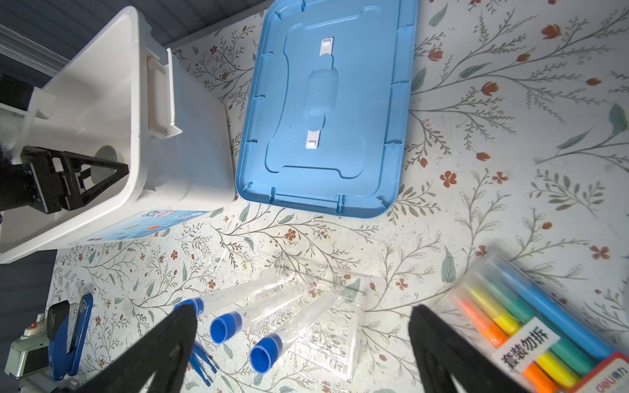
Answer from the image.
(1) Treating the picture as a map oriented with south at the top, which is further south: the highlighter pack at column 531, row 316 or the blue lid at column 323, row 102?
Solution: the blue lid
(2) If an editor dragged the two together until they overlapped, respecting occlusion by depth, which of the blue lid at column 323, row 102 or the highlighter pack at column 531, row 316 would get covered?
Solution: the blue lid
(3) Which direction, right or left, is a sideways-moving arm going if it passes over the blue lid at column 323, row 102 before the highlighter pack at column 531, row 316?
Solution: right
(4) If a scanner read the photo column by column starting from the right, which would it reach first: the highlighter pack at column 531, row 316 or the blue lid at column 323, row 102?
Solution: the highlighter pack
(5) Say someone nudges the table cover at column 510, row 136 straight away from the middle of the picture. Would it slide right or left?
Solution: right
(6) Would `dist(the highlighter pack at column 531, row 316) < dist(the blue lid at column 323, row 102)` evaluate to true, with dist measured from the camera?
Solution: yes
